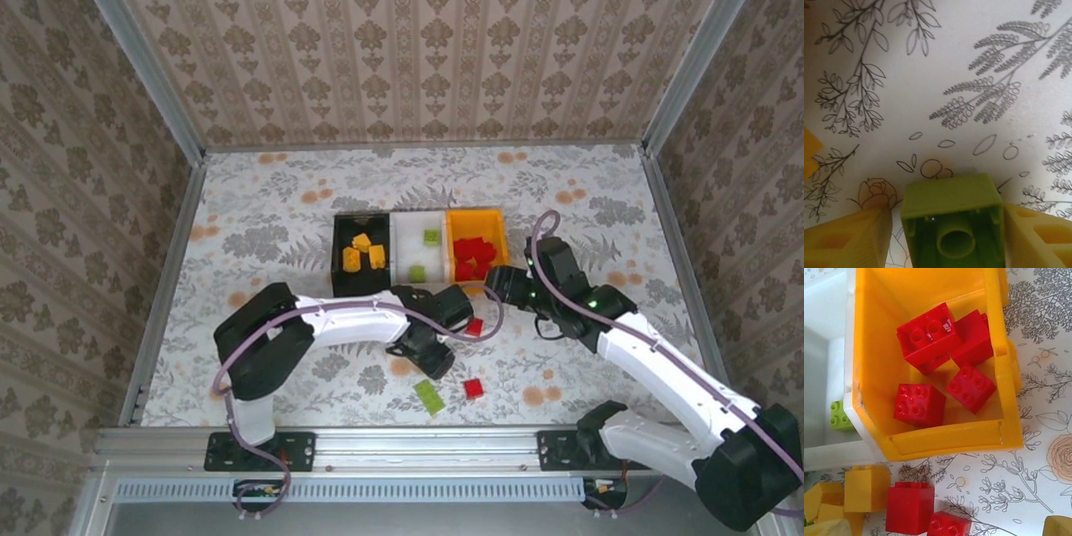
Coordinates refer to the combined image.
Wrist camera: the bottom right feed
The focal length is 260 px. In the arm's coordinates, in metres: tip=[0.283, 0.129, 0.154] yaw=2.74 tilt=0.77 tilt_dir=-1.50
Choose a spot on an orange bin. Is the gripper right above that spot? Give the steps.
Orange bin: pixel (949, 444)
Spot straight below the gripper: (1014, 506)
Offset right in the image ≈ -0.042 m
Offset up in the image ≈ 0.051 m
Image right, in the arm's axes = (cos(yaw), sin(yaw)) = (cos(2.74), sin(2.74)) = (-0.920, 0.391)
Image up, in the arm's axes = (-sin(yaw), cos(yaw)) = (-0.391, -0.920)
Move = offset right × image right + offset up × image up = -0.042 × (-0.920, 0.391) + 0.051 × (-0.391, -0.920) = (0.019, -0.063) m
Goal = tip + move = (0.283, 0.129) + (0.019, -0.063) = (0.302, 0.066) m
Length of the move = √(0.019² + (-0.063)²) = 0.066 m
Lined up (within 0.02 m)? 0.066 ≥ 0.02, so no
